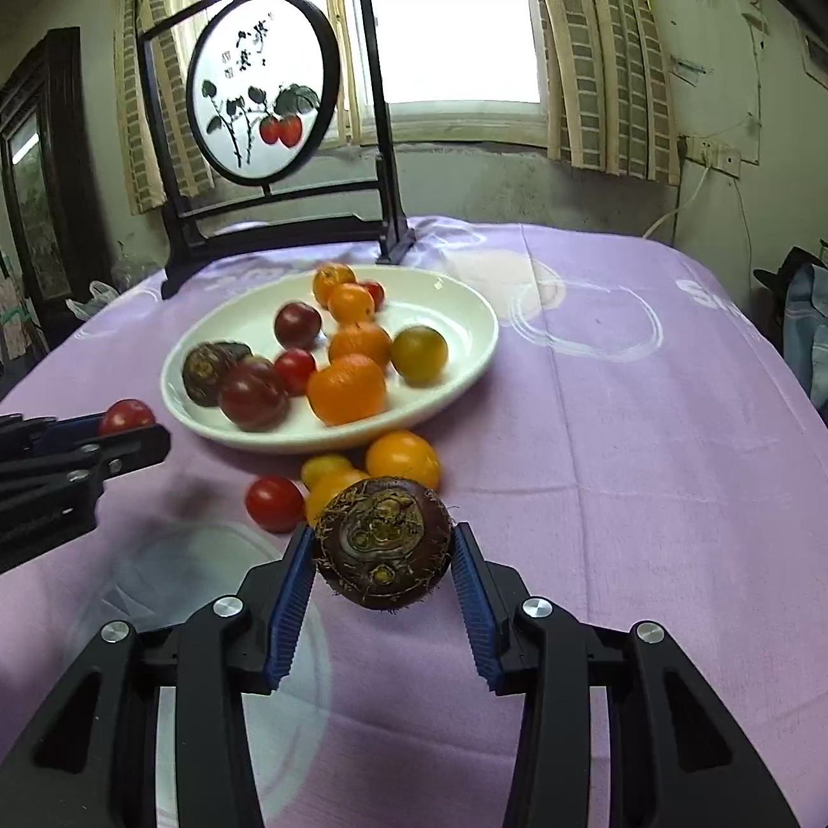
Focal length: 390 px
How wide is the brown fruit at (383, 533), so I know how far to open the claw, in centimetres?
3.7 centimetres
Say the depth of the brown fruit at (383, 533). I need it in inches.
4.3 inches
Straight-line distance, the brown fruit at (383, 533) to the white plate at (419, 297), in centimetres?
28.1 centimetres
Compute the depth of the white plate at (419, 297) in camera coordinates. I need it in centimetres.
34.2 centimetres
